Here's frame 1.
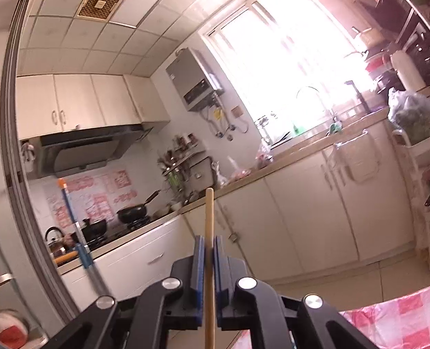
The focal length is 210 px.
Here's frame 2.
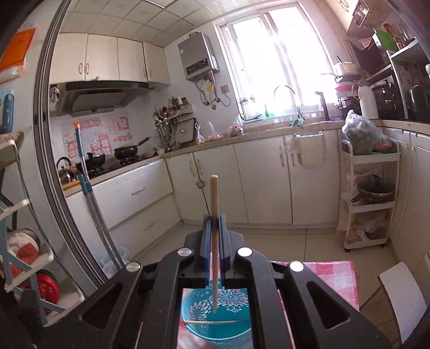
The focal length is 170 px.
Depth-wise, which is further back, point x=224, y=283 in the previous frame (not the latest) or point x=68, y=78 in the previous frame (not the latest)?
Point x=68, y=78 in the previous frame (not the latest)
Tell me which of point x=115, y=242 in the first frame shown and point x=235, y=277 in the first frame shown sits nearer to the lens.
Point x=235, y=277 in the first frame shown
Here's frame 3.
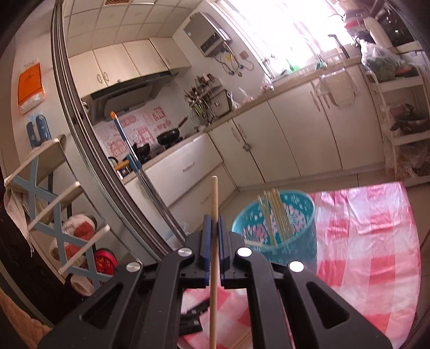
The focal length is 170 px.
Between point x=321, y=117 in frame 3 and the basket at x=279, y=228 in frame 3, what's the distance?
0.970 meters
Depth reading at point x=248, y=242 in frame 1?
1.308 meters
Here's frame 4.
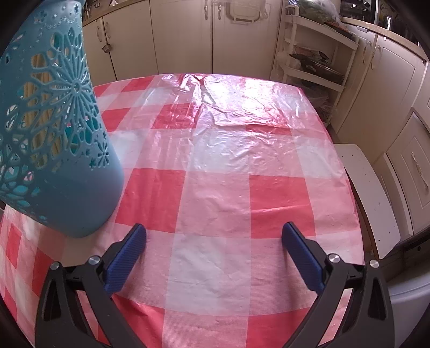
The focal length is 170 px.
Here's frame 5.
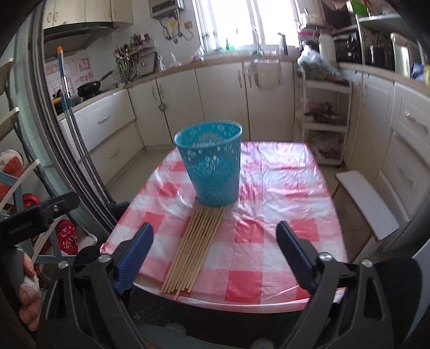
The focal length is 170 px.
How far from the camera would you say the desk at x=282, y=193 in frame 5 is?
0.355 meters
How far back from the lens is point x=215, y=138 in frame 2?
1.424 meters
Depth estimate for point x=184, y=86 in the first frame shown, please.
1.779 meters
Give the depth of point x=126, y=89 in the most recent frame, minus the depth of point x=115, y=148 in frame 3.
-0.304 meters
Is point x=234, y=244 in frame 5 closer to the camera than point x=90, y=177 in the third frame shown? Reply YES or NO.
YES
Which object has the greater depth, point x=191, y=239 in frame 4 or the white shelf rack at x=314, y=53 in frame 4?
The white shelf rack at x=314, y=53 in frame 4
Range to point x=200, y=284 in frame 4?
0.092 meters
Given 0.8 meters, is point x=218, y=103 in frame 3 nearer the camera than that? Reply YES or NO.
NO
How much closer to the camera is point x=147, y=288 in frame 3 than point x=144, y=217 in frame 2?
1.239 meters
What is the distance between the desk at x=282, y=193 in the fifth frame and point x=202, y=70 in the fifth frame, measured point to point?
1.144 meters
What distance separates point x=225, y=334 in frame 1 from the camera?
0.972 meters
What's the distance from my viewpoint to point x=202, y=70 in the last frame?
1.060 meters
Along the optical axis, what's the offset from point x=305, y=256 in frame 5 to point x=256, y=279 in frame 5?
0.144 meters
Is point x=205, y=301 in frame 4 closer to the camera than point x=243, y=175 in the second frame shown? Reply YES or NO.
YES
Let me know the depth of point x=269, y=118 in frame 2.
1.501 meters
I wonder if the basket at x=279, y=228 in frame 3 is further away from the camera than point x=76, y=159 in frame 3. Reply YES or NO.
NO
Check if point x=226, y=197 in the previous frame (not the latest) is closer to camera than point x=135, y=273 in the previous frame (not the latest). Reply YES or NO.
NO
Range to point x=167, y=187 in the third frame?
1.257 meters
